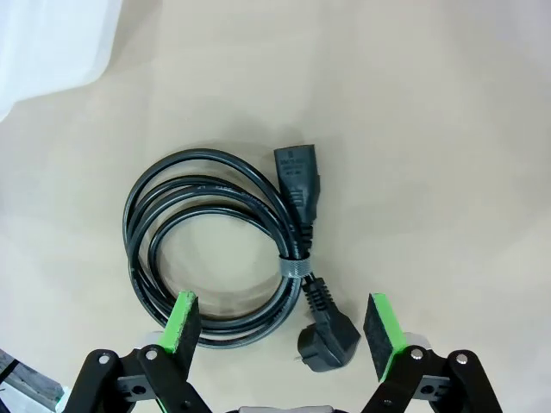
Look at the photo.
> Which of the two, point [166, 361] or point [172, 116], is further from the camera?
For point [166, 361] versus point [172, 116], the deeper object is point [172, 116].
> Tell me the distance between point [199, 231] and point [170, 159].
Measured point to point, point [199, 231] and point [170, 159] are 53 mm apart.
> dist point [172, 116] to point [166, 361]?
Taking depth into account, point [172, 116] and point [166, 361] are 145 mm apart.
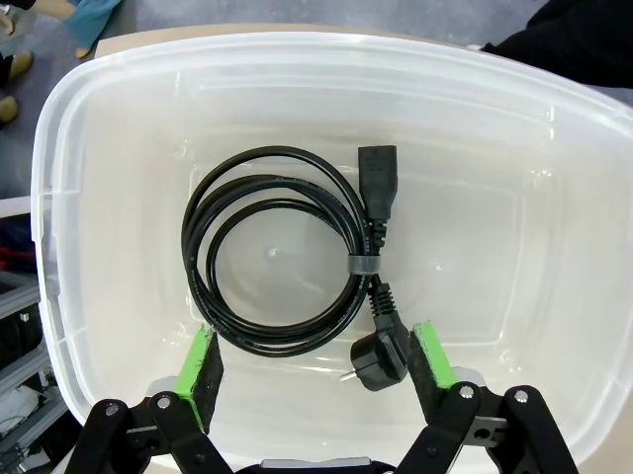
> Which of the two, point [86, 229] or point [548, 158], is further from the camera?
For point [86, 229] versus point [548, 158], the deeper object is point [548, 158].
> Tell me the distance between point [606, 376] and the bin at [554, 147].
Measured point to point, point [606, 376] and the bin at [554, 147] are 145 mm apart.
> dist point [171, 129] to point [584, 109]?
Taking depth into account, point [171, 129] and point [584, 109] are 239 mm apart.
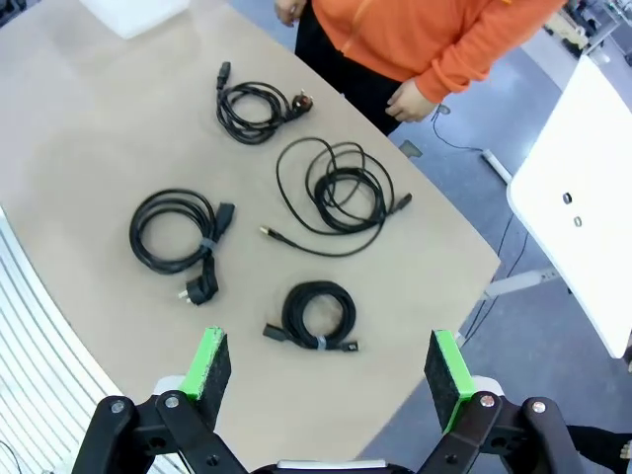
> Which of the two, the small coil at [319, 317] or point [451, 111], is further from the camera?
For the small coil at [319, 317] versus point [451, 111], the deeper object is point [451, 111].
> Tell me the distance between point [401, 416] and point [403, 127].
Measured point to point, point [401, 416] and point [403, 127] are 1423 mm apart.
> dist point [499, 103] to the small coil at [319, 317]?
Taking depth into account, point [499, 103] and the small coil at [319, 317] are 2309 mm apart.
